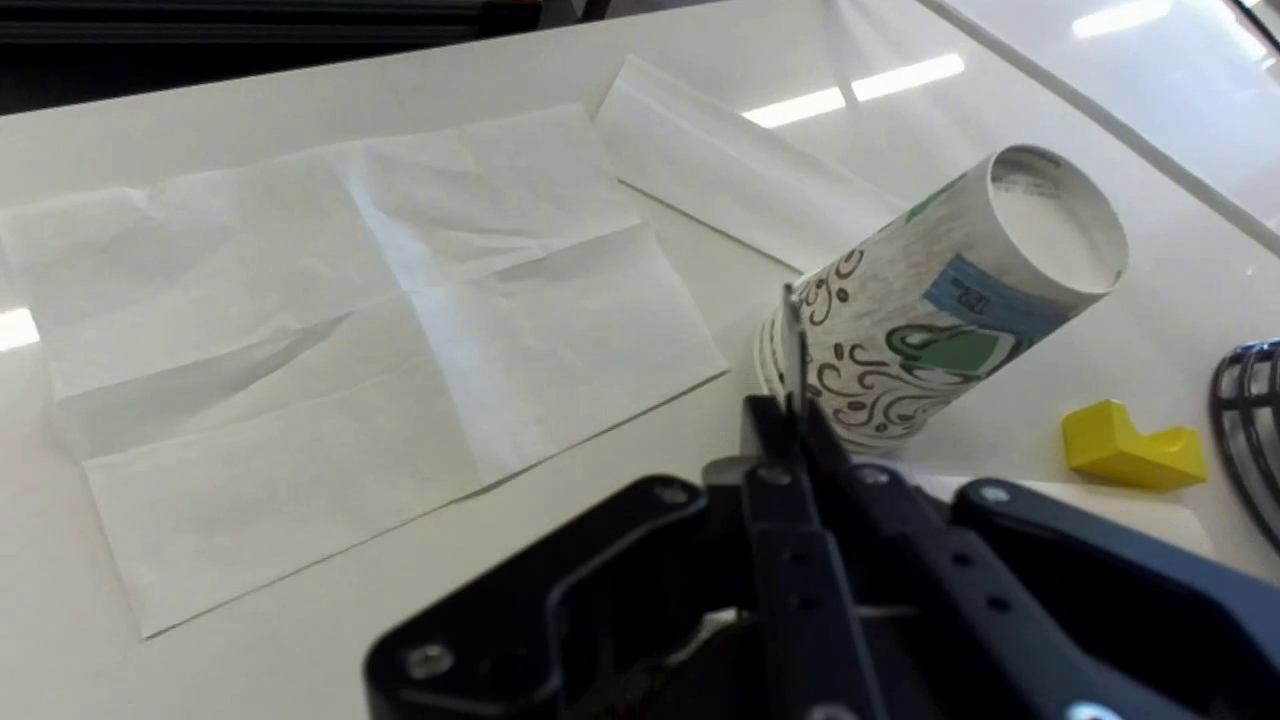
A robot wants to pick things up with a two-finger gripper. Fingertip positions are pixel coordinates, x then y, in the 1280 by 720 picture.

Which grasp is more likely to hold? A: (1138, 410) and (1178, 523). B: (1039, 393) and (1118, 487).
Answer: A

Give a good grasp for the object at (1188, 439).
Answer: [[1076, 395], [1131, 505]]

